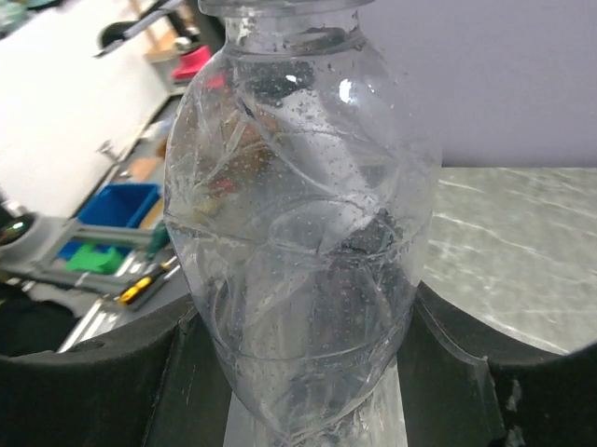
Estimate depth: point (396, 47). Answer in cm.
64.6cm.

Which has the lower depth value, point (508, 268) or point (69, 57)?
Point (508, 268).

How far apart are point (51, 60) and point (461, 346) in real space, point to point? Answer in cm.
277.9cm.

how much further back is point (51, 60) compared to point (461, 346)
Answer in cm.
224.0cm.

